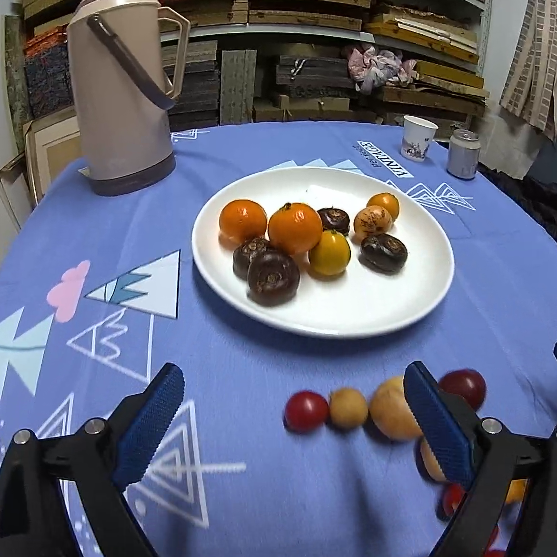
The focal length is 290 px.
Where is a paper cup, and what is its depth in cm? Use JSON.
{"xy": [420, 138], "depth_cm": 48.8}
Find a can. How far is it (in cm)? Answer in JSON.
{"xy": [463, 154], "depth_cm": 45.2}
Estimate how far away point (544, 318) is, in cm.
25.0
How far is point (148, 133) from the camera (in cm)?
35.6
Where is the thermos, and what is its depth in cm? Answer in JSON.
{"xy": [122, 79], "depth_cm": 27.1}
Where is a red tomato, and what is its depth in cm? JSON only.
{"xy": [306, 411], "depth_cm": 16.7}
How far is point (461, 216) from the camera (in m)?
0.384
